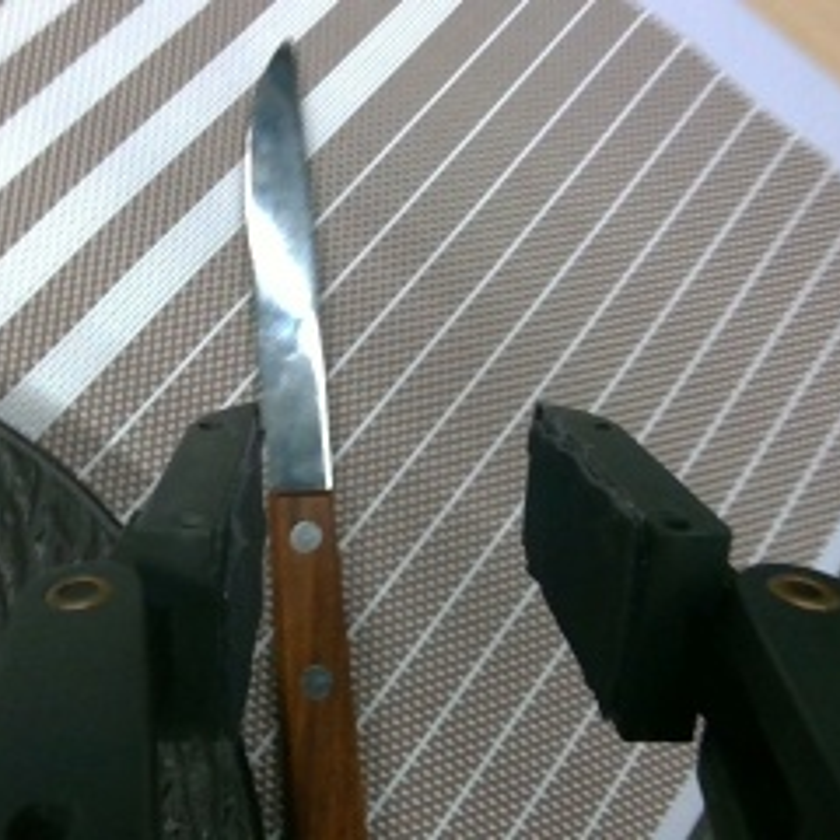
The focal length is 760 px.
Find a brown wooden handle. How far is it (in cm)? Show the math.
Pixel: (323, 785)
Endpoints: (277, 669), (347, 664)
Span in pixels = sqrt((347 - 277)**2 + (669 - 664)**2) = 70 px
Real span ~ 1.3 cm
Depth = focal length * real span / span in pixels = 760 * 1.3 / 70 = 14.1 cm
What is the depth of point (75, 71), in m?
0.177
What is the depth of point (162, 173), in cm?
17.4
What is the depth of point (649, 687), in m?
0.075
